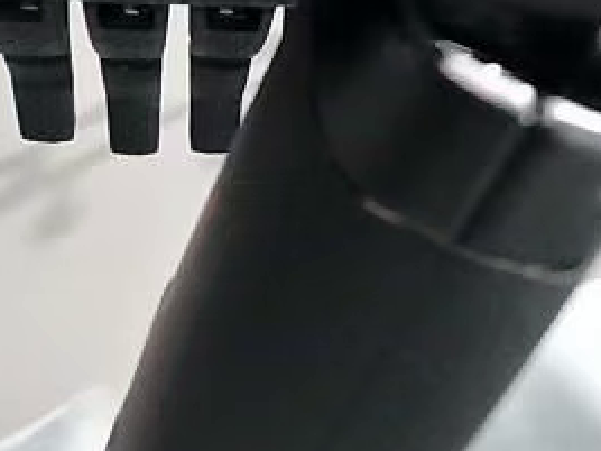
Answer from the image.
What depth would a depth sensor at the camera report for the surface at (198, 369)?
Close to 7.6 cm.
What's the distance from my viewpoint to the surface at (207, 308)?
Maybe 7.3 cm.
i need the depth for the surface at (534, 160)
5.9 cm or so.
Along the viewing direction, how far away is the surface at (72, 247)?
71.4 cm.
